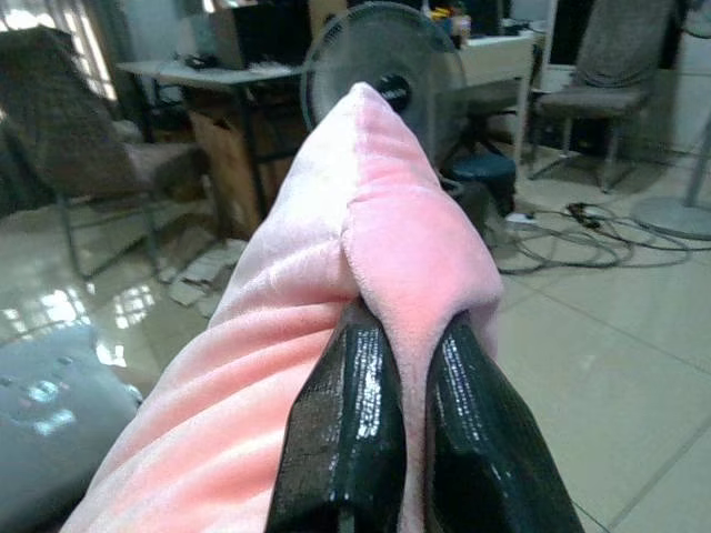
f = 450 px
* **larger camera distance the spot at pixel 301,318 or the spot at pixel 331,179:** The spot at pixel 331,179
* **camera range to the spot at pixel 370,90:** 21.2 centimetres
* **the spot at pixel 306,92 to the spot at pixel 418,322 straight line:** 111.8 centimetres
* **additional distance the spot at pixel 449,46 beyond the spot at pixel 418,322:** 106.9 centimetres
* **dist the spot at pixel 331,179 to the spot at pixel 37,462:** 42.2 centimetres
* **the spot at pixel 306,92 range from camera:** 110.0 centimetres
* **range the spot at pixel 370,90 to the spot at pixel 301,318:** 14.1 centimetres
